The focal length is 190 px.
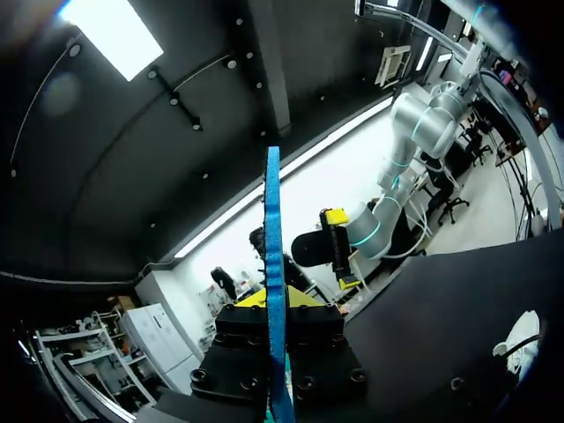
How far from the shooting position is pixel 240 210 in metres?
3.580

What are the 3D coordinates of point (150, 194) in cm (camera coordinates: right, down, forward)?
(-211.9, -35.6, 249.0)

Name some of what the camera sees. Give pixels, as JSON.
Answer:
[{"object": "insole", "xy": [273, 230]}]

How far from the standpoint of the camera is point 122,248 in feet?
8.675

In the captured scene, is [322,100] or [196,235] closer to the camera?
[196,235]

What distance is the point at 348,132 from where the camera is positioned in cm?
365.8

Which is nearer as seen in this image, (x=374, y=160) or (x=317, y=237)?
(x=317, y=237)

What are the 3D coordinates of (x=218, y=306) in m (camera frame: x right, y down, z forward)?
(-1.189, 1.728, 3.136)

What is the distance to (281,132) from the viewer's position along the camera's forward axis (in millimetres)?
3027

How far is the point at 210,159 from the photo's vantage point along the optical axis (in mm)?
2886

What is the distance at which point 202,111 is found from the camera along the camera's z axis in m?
2.008

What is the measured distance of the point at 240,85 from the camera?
2.010 metres

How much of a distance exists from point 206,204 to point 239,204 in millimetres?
653

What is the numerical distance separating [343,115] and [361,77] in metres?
1.412

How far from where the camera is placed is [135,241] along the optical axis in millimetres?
2996

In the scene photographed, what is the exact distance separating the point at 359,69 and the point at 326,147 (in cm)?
218.8

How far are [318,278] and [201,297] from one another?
2306 mm

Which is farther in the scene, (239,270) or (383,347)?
(239,270)
